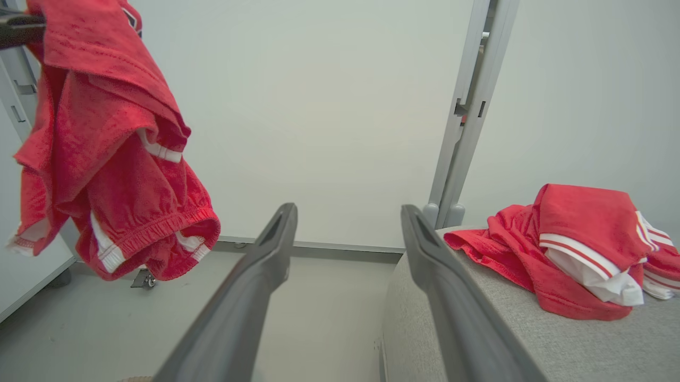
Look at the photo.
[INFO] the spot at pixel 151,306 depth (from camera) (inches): 25.4
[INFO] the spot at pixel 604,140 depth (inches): 23.1
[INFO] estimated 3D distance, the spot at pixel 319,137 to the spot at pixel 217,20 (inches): 12.4
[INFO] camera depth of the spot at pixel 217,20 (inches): 20.4
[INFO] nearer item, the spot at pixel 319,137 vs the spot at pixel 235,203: spot at pixel 319,137
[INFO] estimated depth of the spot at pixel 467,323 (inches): 2.4
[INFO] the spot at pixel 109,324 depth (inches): 23.4
